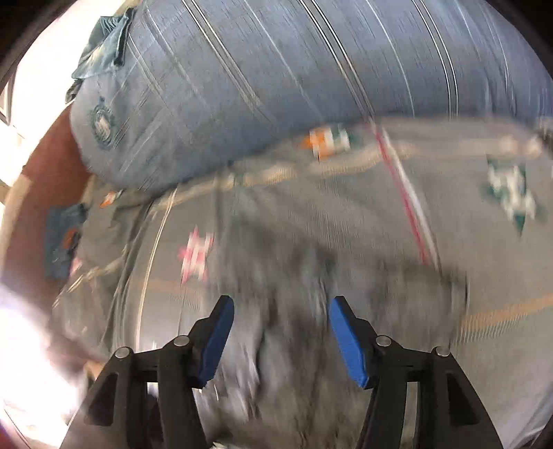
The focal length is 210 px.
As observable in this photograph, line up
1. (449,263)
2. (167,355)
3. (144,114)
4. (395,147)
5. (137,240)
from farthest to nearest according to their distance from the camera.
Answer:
(137,240) > (144,114) > (395,147) > (449,263) > (167,355)

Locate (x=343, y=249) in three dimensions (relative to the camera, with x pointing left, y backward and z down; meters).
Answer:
(-0.065, -0.206, 0.010)

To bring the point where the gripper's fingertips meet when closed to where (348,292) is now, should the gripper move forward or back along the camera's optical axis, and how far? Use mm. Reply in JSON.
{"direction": "forward", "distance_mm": 57}

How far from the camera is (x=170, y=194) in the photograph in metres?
0.469

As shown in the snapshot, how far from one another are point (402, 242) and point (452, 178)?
10.4 cm

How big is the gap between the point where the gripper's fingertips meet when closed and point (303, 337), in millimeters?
85

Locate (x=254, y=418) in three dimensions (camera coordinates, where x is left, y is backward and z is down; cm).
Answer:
(2.5, -16.7, 19.4)

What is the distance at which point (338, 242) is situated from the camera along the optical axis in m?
0.210

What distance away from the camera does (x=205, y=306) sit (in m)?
0.265

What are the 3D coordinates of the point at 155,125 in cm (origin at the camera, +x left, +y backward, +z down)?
(26.0, -35.0, -24.0)

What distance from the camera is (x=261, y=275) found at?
0.234 metres

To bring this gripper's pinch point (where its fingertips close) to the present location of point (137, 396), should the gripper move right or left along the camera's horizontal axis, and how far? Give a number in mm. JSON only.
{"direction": "left", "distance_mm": 52}

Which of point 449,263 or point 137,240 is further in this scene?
point 137,240

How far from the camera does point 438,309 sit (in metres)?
0.139

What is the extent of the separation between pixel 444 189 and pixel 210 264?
0.310 metres

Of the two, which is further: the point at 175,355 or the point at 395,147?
the point at 395,147

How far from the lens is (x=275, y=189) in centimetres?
28.5

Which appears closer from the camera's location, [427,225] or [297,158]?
[427,225]

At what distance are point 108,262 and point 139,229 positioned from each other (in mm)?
138

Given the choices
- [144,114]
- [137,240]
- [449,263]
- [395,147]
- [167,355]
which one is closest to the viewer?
[167,355]

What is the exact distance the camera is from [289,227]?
0.243 metres

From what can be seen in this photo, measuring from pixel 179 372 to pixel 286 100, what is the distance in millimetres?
341

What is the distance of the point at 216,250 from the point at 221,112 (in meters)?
0.235

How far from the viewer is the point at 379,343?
74 mm

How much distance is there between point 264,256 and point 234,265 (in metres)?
0.046

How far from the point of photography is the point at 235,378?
19.3 centimetres

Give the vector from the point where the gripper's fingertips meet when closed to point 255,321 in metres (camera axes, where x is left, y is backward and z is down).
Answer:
(0.025, -0.084, 0.051)
